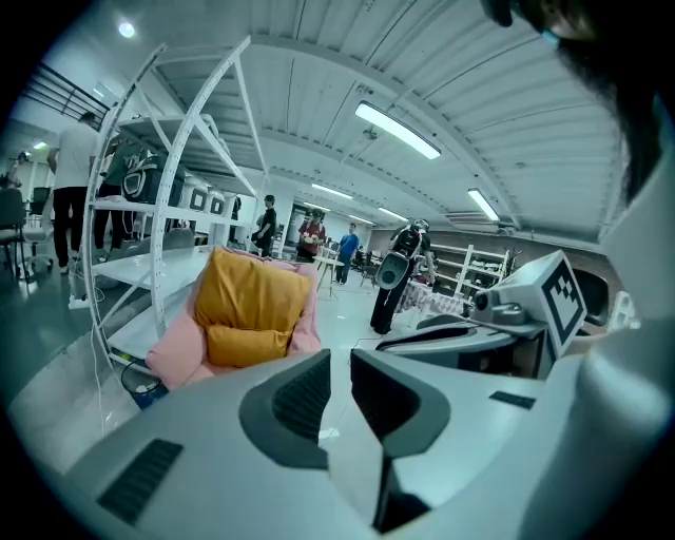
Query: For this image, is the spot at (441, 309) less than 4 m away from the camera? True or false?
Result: True.
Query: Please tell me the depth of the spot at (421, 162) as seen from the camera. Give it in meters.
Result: The estimated depth of the spot at (421, 162) from the camera is 2.370 m.
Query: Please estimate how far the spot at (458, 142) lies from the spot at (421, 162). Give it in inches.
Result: Going straight from the spot at (458, 142) to the spot at (421, 162) covers 42.1 in.
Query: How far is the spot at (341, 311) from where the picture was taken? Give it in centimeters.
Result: Seen from the camera, the spot at (341, 311) lies at a depth of 259.5 cm.
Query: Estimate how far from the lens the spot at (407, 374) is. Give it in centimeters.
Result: The estimated depth of the spot at (407, 374) from the camera is 6.4 cm.
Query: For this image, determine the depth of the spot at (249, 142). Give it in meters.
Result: The distance from the camera to the spot at (249, 142) is 1.242 m.
